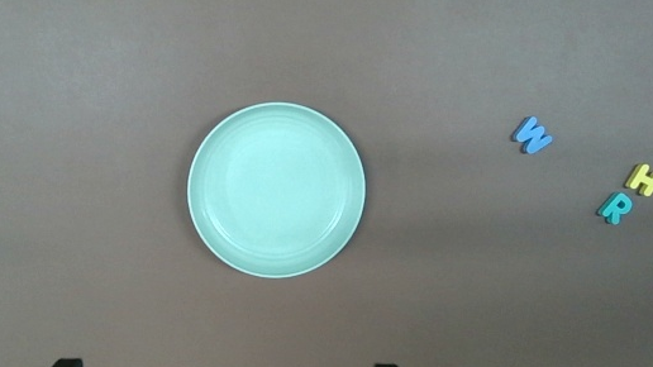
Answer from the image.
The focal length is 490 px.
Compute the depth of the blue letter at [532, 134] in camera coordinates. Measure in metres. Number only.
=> 0.568
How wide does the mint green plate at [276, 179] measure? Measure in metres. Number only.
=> 0.200
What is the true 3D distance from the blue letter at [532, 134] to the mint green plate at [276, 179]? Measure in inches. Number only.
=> 11.9
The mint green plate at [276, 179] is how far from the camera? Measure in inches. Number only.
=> 22.4
